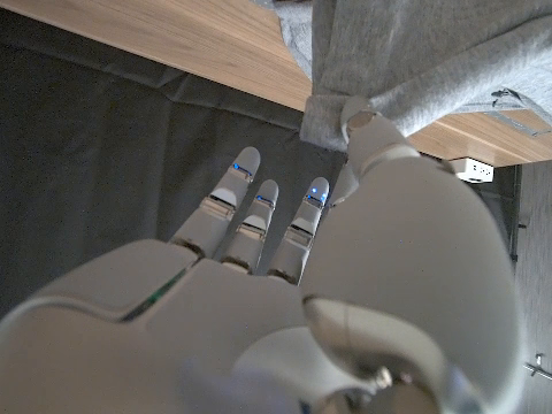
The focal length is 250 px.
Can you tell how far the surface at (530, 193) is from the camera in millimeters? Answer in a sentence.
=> Relative to the camera, the surface at (530, 193) sits at a depth of 1523 mm.
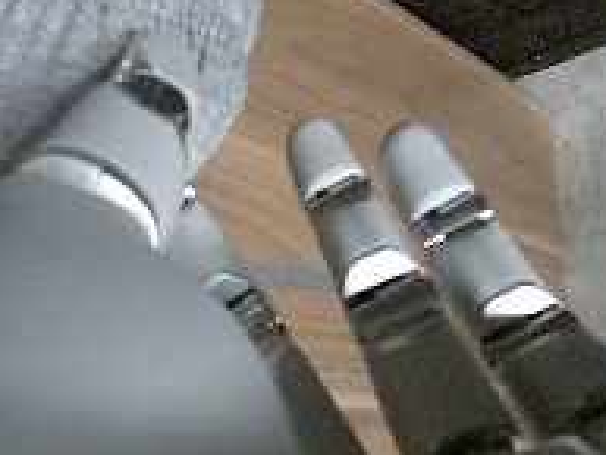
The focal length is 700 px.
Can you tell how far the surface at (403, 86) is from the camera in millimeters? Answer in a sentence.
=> Relative to the camera, the surface at (403, 86) sits at a depth of 720 mm.
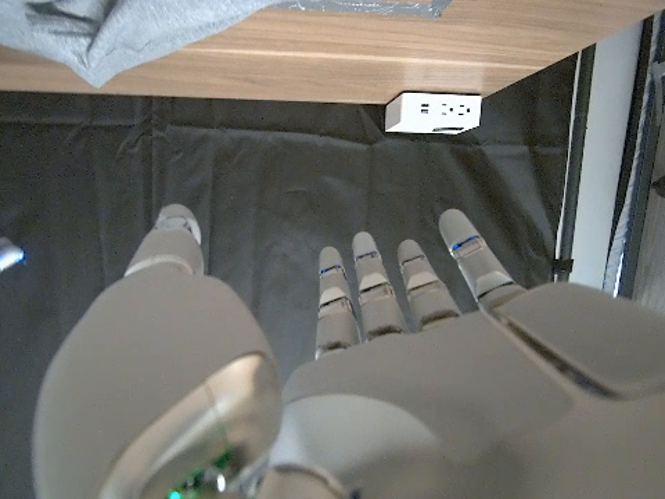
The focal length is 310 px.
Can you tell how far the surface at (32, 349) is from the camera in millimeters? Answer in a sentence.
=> Relative to the camera, the surface at (32, 349) sits at a depth of 497 mm.
